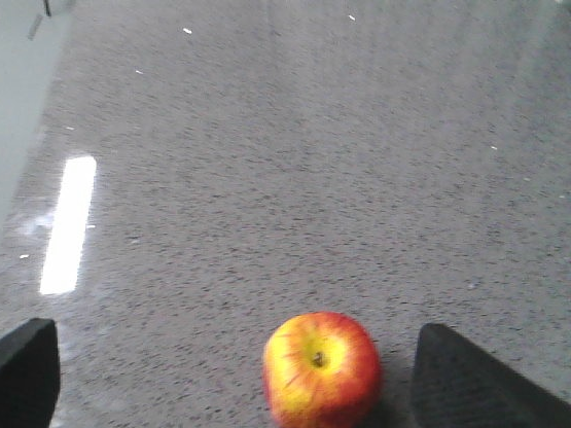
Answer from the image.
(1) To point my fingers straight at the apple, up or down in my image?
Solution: down
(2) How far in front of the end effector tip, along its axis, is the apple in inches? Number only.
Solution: 5.4
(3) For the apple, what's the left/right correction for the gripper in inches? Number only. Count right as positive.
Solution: 1.9
